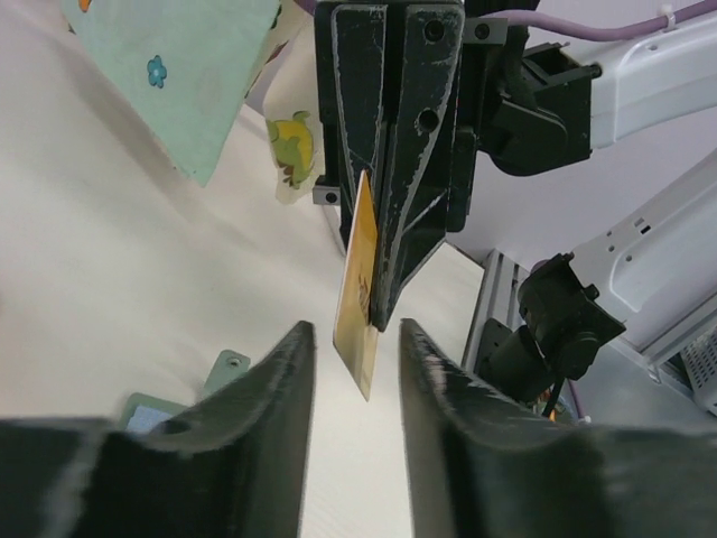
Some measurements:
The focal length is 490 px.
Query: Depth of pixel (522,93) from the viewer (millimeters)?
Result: It's roughly 276 millimeters from the lens.
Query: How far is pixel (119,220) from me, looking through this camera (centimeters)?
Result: About 42.0 centimeters from the camera.
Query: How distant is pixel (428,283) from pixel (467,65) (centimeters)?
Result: It's about 40.2 centimeters.
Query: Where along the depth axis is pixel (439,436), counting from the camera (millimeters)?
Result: Pixel (439,436) sits about 67 millimeters away.
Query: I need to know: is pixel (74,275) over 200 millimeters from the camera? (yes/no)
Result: yes
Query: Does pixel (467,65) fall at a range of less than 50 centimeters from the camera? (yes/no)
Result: yes
